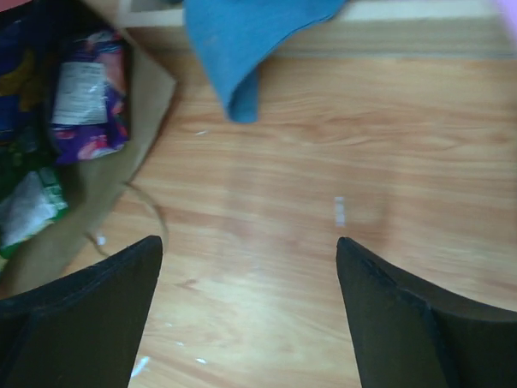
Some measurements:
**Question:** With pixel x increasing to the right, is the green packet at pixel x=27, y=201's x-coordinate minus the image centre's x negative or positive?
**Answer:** Negative

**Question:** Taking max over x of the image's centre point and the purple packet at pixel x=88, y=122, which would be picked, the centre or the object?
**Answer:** The centre

